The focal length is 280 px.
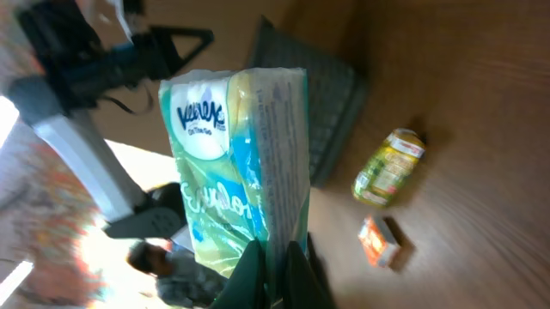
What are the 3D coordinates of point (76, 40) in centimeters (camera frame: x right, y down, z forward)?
(-26.4, -15.2, 37.1)

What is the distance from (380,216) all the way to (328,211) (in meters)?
0.211

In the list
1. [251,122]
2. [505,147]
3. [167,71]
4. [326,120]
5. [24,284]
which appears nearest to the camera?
[251,122]

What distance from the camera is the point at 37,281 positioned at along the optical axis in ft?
10.759

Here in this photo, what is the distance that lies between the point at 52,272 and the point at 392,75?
165.95 inches

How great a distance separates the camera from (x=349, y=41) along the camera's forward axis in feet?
2.819

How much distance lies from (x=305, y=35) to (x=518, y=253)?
0.840 meters

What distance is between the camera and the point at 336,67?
649 mm

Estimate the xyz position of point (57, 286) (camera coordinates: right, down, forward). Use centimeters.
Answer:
(-259.3, 160.1, 332.4)

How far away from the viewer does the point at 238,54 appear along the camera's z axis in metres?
0.941

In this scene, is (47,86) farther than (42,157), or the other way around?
(42,157)

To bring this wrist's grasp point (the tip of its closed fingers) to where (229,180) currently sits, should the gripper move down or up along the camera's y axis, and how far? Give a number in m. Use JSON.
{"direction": "up", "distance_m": 0.026}

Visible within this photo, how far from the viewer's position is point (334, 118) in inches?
26.82

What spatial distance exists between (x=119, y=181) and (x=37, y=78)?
0.181 metres

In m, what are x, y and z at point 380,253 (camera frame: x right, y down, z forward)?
(0.165, 0.154, 0.425)

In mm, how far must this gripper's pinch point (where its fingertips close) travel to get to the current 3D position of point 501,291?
312

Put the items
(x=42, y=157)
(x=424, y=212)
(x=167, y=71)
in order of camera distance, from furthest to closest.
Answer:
(x=42, y=157) → (x=424, y=212) → (x=167, y=71)

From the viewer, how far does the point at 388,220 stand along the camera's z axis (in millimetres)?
468

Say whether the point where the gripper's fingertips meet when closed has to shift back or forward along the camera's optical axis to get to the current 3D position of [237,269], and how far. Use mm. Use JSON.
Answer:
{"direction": "back", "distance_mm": 23}

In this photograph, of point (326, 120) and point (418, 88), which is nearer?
point (418, 88)

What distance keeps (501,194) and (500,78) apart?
0.145 m

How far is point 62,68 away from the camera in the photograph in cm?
38.1

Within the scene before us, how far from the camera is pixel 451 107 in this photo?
0.402m

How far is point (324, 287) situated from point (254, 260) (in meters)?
0.617

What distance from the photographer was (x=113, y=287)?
3399mm

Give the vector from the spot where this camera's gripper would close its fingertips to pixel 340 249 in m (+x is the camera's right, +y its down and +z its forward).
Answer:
(0.146, 0.170, 0.500)
